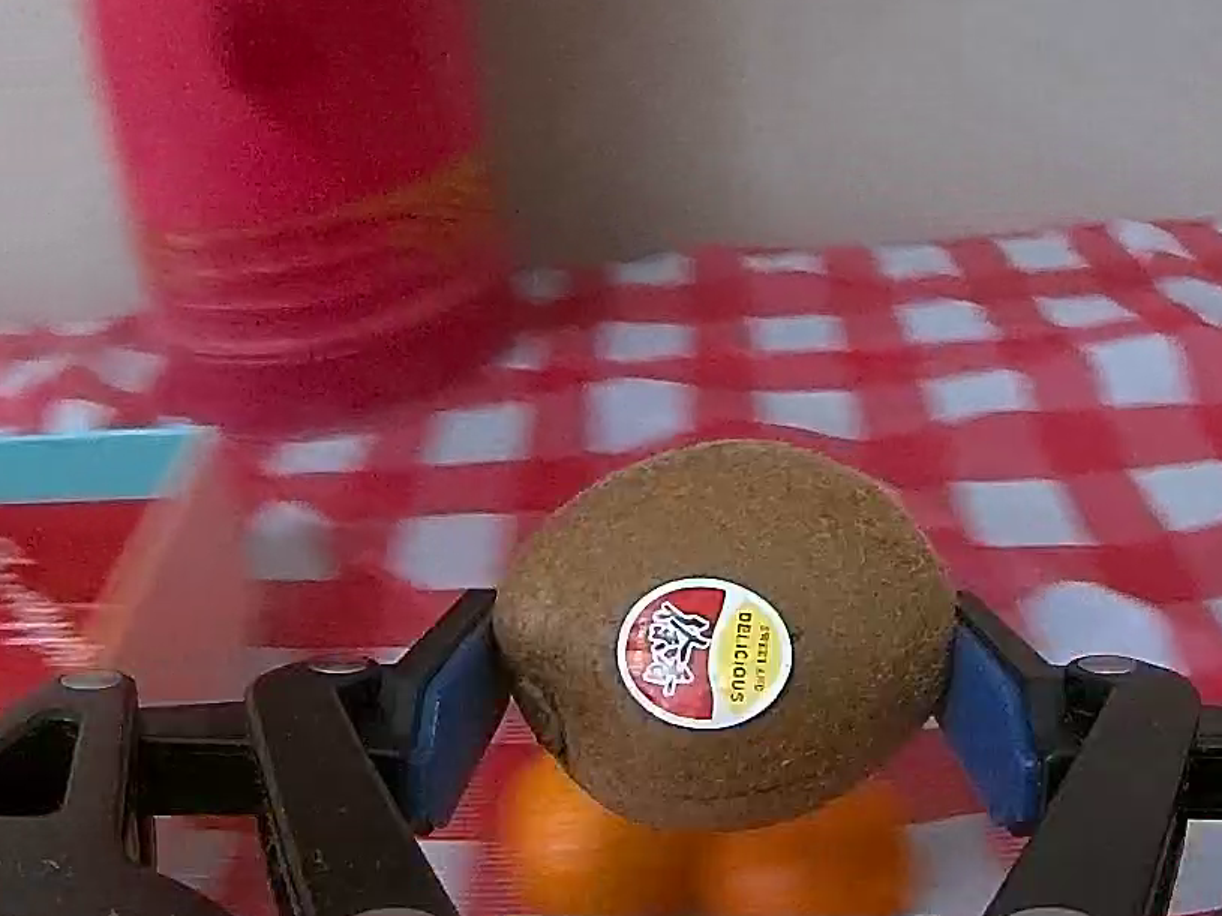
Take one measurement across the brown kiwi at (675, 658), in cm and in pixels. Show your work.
Physical size ≈ 5.1 cm
Edges: (535, 729), (922, 536)
Size in the image = √((922 - 535)² + (729 - 536)²) = 432 px
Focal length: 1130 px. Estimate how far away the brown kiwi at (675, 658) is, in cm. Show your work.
Depth = focal length · physical size / size in the image = 1130 · 5.1 / 432 = 13.3 cm
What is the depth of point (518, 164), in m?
0.489
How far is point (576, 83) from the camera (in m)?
0.475
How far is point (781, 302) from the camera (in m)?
0.435
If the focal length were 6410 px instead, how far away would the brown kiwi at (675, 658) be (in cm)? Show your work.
Depth = focal length · physical size / size in the image = 6410 · 5.1 / 432 = 75.7 cm
